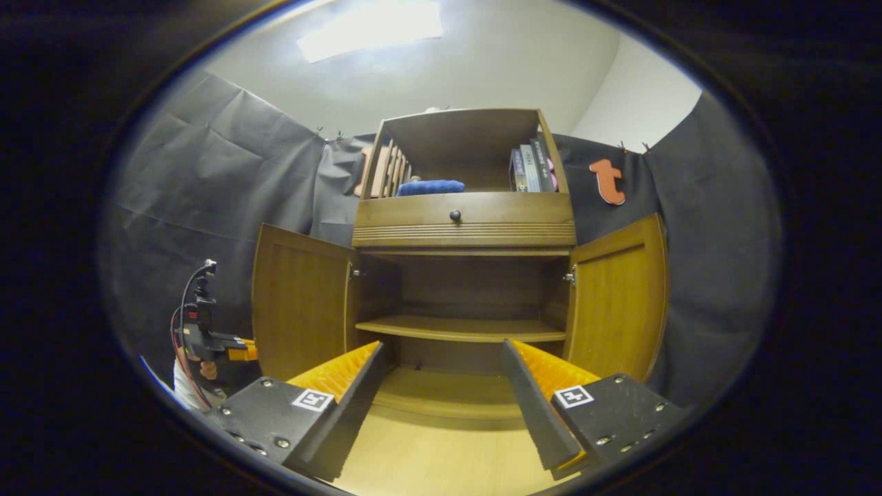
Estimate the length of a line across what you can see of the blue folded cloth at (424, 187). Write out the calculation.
True span ≈ 18.2 cm
Endpoints: (398, 189), (464, 185)
Span in the image = √((464 - 398)² + (189 - 185)²) = 66 px
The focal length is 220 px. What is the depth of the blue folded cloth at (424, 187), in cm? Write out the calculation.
Distance = focal length · true span / span in the image = 220 · 18.2 / 66 = 60.7 cm
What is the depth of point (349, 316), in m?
0.52
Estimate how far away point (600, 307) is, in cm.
29.7
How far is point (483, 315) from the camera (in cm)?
81.0
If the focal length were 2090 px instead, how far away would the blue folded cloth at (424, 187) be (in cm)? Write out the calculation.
Distance = focal length · true span / span in the image = 2090 · 18.2 / 66 = 576.3 cm
